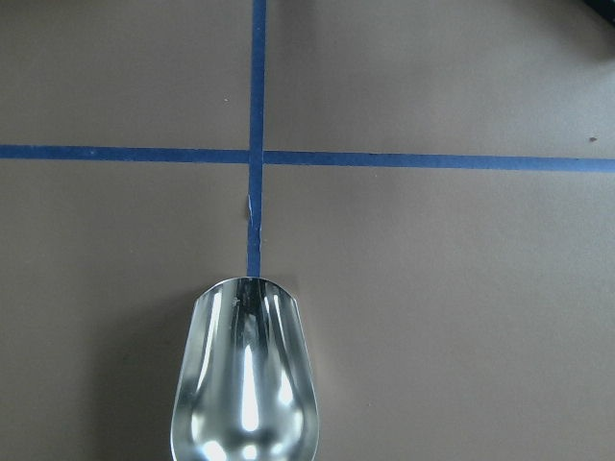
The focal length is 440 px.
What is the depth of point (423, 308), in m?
0.338
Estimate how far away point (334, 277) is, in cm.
33.4
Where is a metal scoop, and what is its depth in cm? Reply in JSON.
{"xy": [244, 398], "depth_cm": 30.7}
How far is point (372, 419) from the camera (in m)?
0.337
